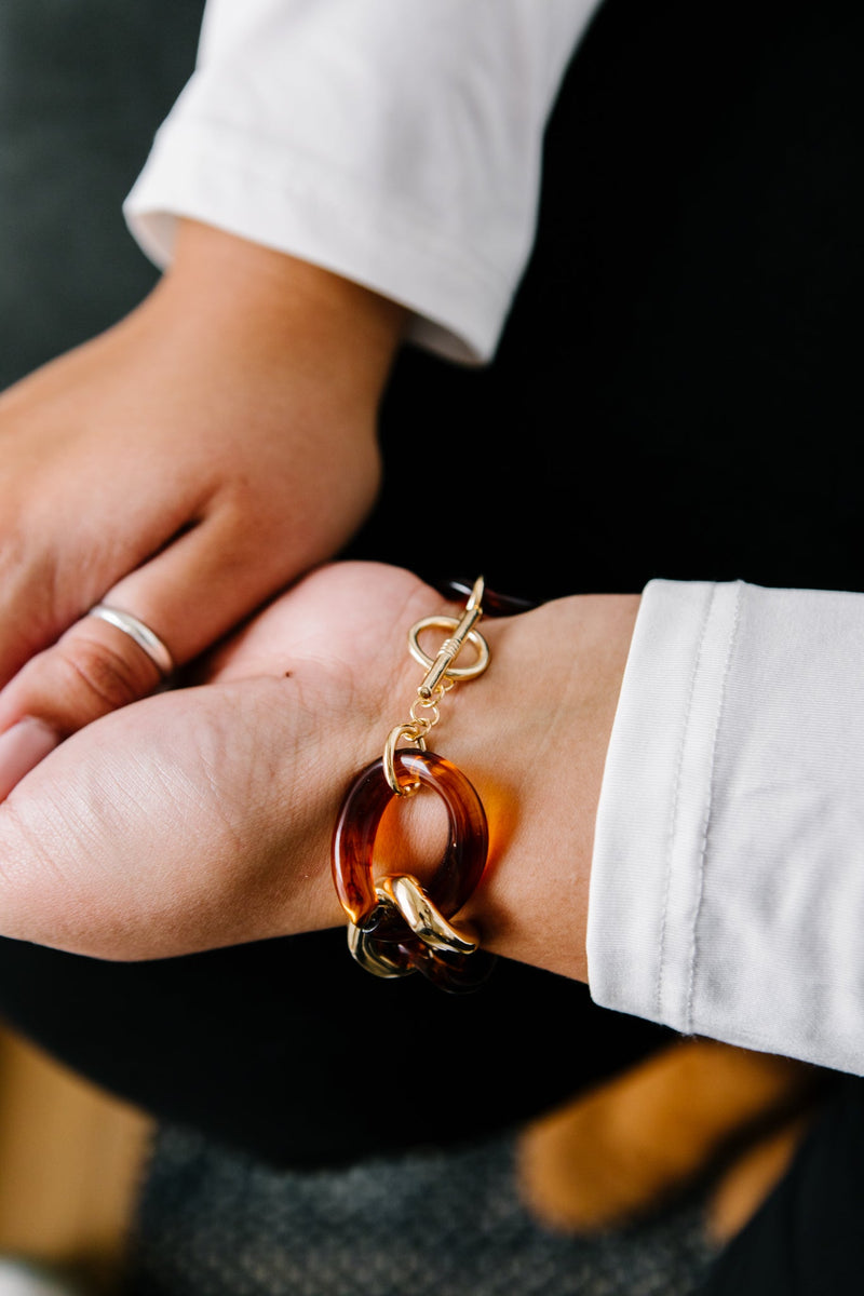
Q1. The amber resin link seen at 365,834 or the white shirt sleeve cuff seen at 322,229, farther from camera?
A1. The white shirt sleeve cuff.

Q2. Tell me how far into the scene the bracelet sits, measured from the camera. Roughly is fine.
A2. Somewhere near 9 inches.

Q3. Looking at the picture, what's the actual width of the amber resin link seen at 365,834? Roughly is fine.
A3. roughly 1 inch

Q4. What distance is the toggle clasp seen at 437,676 from the camera at? Roughly is fine.
A4. Roughly 9 inches from the viewpoint.

